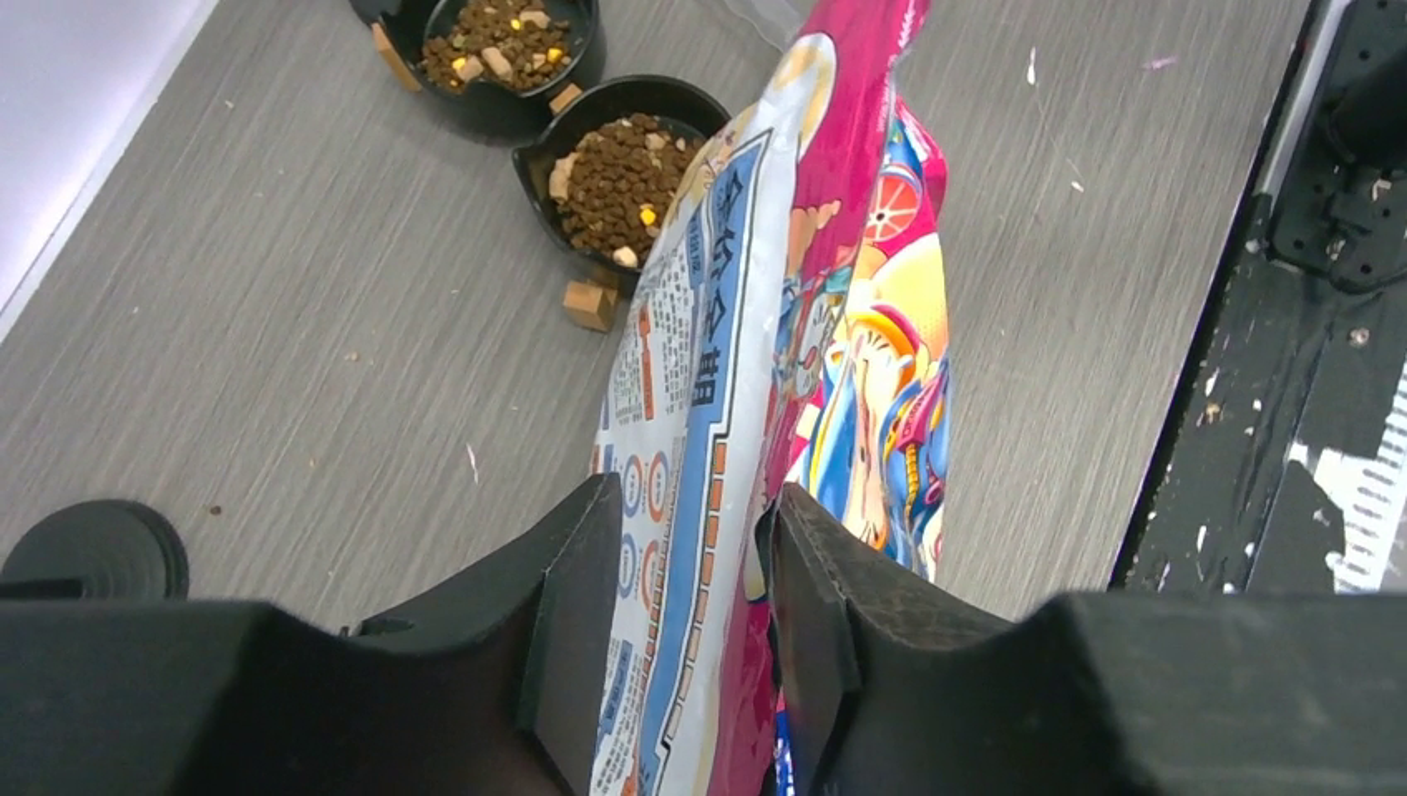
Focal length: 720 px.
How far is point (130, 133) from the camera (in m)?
0.50
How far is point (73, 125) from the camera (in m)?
0.48
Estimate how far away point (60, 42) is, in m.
0.46
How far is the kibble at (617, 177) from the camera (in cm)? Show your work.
Actual size: about 9.6 cm
Edges: (583, 249), (647, 114)
Apparent size = sqrt((647 - 583)^2 + (249 - 114)^2) = 149 px
Distance = focal length * actual size / apparent size = 720 * 9.6 / 149 = 46.4 cm
